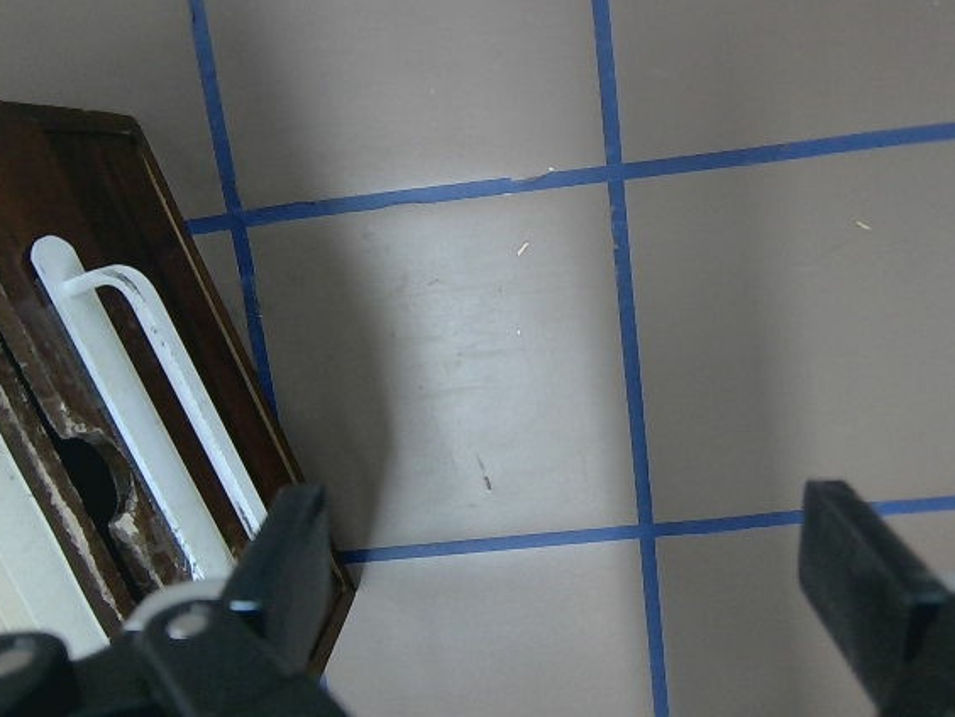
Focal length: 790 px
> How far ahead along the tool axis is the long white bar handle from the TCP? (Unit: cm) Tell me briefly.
Something like 18.3 cm.
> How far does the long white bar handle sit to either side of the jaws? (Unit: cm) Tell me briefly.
Maybe 20.2 cm to the left.
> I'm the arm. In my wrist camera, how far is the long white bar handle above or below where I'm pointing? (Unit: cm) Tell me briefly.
Around 1.0 cm up, I think.
